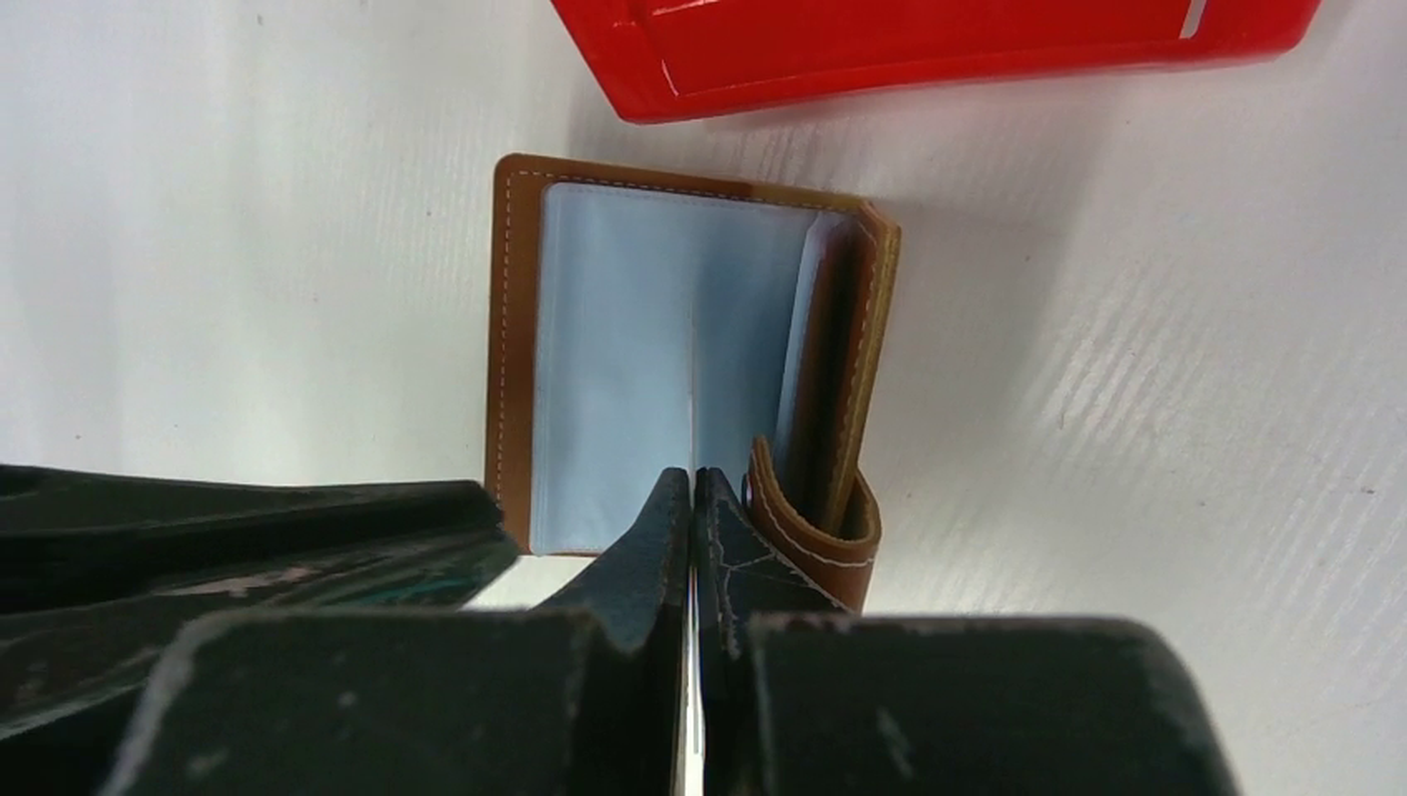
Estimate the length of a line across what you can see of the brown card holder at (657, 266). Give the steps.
Physical size ≈ 8.6 cm
Edge pixels: (490, 356), (868, 403)
Size in the image = √((868 - 490)² + (403 - 356)²) = 381 px
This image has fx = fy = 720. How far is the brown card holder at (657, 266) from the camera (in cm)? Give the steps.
Depth = focal length × physical size / size in the image = 720 × 8.6 / 381 = 16.3 cm
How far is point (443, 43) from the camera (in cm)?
20.0
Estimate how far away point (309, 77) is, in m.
0.221
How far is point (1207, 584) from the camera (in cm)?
16.0
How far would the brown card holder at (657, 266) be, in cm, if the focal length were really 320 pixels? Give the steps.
Depth = focal length × physical size / size in the image = 320 × 8.6 / 381 = 7.2 cm
